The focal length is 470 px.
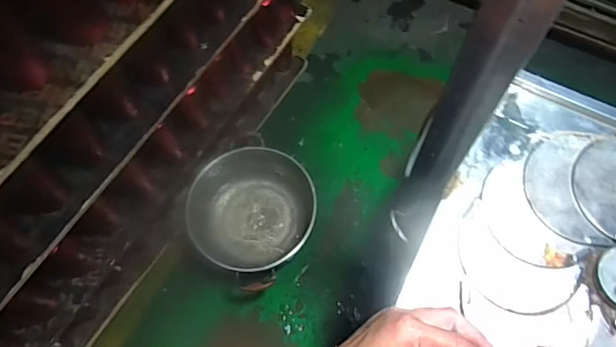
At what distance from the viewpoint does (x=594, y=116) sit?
0.749 metres

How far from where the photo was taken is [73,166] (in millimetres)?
860

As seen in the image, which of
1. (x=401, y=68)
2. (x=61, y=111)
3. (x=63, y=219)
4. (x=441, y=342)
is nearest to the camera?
(x=441, y=342)

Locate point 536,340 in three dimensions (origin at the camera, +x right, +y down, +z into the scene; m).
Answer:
(0.308, 0.225, 0.627)

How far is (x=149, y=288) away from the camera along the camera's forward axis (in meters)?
1.348

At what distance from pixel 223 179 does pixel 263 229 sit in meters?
0.193

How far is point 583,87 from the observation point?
1.573m

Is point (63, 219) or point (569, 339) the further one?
point (63, 219)

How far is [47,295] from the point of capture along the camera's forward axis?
3.266 feet

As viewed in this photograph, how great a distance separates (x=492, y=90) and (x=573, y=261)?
0.354 m

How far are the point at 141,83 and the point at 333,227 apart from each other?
2.294ft

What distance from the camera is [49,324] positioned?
3.282 ft

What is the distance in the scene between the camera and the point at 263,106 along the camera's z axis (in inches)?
57.22

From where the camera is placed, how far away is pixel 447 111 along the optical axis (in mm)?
505

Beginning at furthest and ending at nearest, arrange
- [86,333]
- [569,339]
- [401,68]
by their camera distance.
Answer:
[401,68] > [86,333] > [569,339]

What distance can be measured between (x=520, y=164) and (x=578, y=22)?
105.3 cm

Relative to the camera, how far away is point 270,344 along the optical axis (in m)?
1.285

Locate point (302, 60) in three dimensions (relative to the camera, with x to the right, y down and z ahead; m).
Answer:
(-0.016, -0.360, 1.486)

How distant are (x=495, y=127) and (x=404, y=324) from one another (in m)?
0.480

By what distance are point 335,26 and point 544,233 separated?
1197mm

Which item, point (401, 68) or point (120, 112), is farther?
point (401, 68)

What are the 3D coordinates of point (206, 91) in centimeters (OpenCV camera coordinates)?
(-23.8, -19.3, 110.8)

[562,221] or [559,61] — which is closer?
[562,221]
